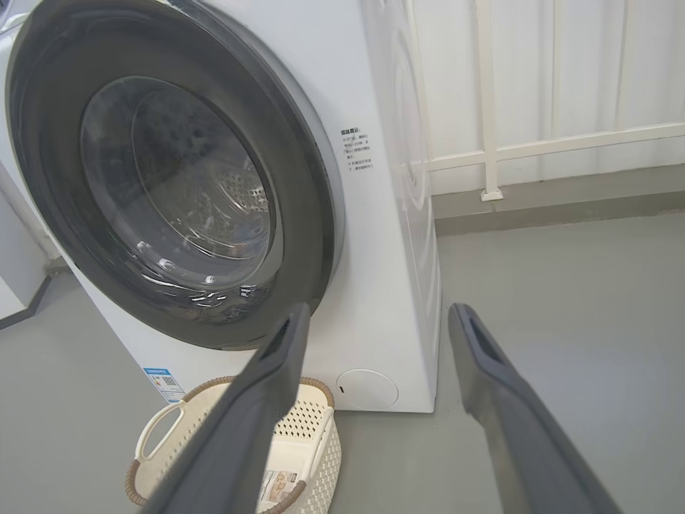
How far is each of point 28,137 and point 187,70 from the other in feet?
0.902

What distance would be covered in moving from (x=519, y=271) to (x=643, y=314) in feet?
0.965

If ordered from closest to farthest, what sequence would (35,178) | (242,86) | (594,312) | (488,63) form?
(242,86) → (35,178) → (594,312) → (488,63)

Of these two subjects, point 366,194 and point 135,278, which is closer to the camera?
point 366,194

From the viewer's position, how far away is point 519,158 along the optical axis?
3.794 feet

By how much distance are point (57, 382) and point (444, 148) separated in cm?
131.7

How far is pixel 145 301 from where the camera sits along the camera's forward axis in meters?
0.561

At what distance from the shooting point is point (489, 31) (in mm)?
906

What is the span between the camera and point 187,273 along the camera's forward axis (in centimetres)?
56.7

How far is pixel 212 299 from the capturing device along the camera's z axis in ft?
1.746

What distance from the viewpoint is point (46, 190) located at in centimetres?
49.9

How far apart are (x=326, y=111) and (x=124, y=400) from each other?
2.732ft

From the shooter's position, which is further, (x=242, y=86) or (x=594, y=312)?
(x=594, y=312)

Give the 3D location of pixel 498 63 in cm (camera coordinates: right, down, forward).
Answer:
(45.8, -57.1, 98.8)

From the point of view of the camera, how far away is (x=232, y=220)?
0.520m

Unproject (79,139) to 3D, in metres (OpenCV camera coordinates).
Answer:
(-0.348, -0.156, 0.476)

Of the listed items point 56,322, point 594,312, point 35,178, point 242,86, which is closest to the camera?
point 242,86

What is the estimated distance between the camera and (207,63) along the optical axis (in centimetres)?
34.2

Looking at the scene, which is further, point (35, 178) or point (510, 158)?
point (510, 158)

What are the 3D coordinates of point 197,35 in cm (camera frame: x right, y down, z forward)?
(-13.4, -20.5, 32.6)

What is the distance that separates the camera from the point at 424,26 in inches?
37.96

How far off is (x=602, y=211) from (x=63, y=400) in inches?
63.23

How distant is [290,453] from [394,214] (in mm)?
450
